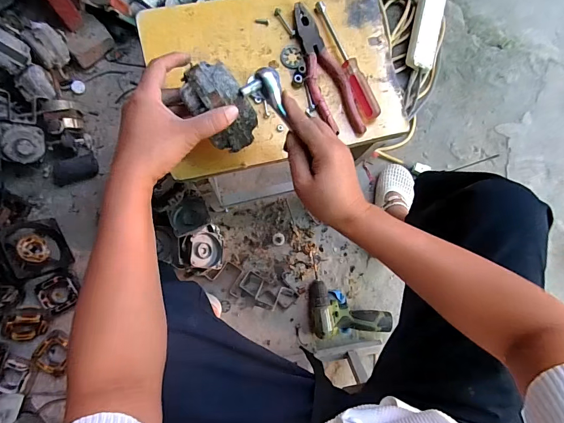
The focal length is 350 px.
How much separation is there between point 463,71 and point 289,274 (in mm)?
766

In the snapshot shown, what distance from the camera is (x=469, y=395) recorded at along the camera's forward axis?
0.432 meters

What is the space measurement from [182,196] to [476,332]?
57.8cm

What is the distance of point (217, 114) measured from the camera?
1.169ft

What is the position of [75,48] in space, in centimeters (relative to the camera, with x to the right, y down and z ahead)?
(-48.9, -38.3, 84.5)

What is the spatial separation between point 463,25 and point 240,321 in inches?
41.98

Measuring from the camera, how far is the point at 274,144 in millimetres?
470

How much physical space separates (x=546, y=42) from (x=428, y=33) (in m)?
0.427

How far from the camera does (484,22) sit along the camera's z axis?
3.559 feet

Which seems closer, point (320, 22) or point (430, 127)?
point (320, 22)

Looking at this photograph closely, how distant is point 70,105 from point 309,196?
0.716 m

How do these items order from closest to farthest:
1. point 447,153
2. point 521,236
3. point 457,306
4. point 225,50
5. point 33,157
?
point 457,306, point 521,236, point 225,50, point 33,157, point 447,153

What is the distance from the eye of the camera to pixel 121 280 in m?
0.319

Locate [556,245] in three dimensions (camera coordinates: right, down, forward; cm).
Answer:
(78.7, 9.9, 98.3)

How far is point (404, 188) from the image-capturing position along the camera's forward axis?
0.878m

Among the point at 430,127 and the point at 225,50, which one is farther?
the point at 430,127

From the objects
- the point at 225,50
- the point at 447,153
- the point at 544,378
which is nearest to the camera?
the point at 544,378

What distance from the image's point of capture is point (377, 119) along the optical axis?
49.0cm

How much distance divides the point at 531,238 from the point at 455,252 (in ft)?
0.473

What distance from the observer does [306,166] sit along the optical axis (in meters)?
0.375

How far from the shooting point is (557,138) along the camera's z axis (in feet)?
3.263

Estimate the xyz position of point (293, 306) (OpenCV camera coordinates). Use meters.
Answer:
(0.029, 0.240, 0.866)

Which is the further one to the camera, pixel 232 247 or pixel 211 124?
pixel 232 247
